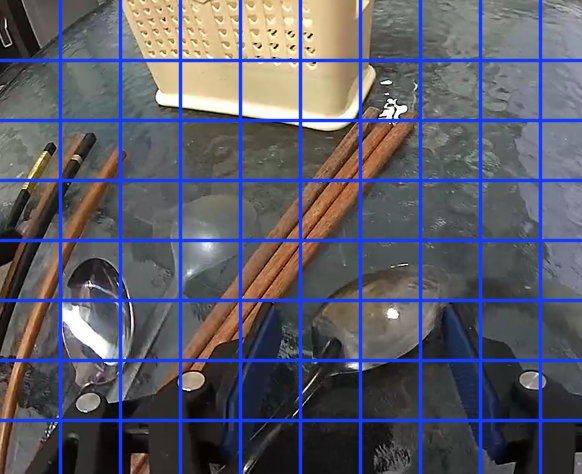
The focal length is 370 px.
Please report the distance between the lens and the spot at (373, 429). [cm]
10.9 cm.
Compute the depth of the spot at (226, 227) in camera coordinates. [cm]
16.1 cm.
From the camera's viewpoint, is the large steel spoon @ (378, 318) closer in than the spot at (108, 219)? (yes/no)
Yes.
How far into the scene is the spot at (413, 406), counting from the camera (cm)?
11.1 cm.
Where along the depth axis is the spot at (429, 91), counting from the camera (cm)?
19.3 cm.
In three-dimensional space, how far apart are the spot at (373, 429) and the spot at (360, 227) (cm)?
8.0 cm.
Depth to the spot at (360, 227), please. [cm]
15.1 cm.
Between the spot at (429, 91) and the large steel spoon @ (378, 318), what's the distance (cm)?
14.5 cm.
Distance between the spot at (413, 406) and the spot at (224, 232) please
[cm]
10.3 cm.
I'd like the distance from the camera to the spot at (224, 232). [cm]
16.0 cm.
